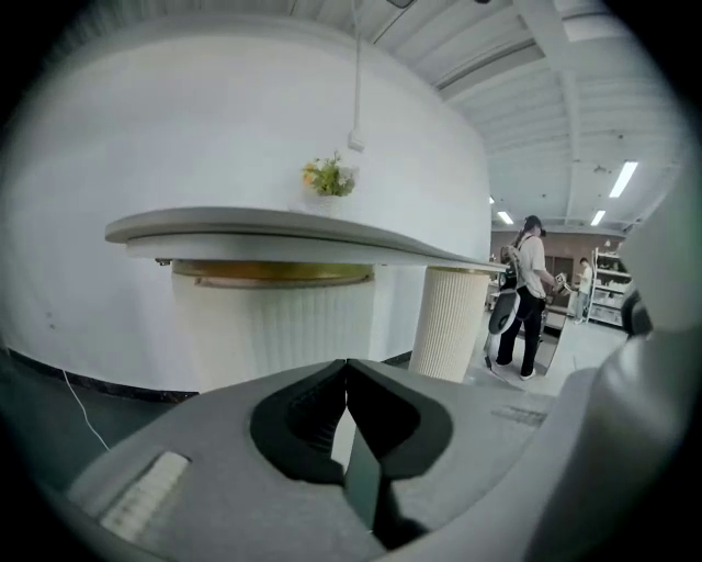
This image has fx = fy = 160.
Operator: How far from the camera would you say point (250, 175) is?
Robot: 0.549 m, roughly.
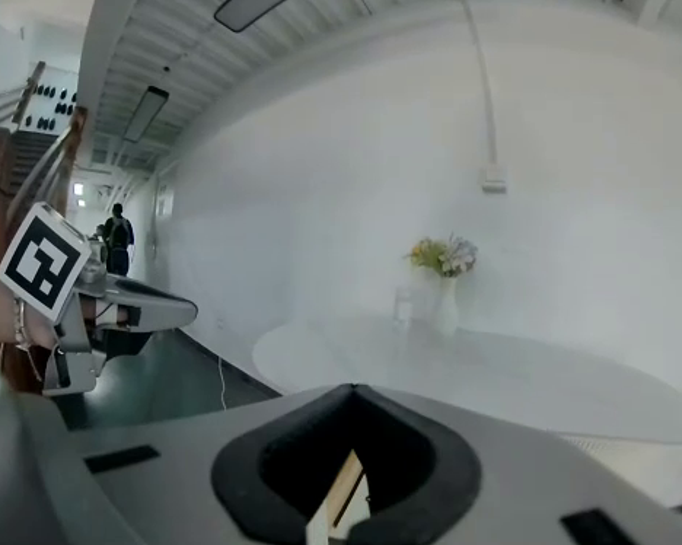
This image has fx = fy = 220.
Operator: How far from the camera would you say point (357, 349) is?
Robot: 0.601 m, roughly.
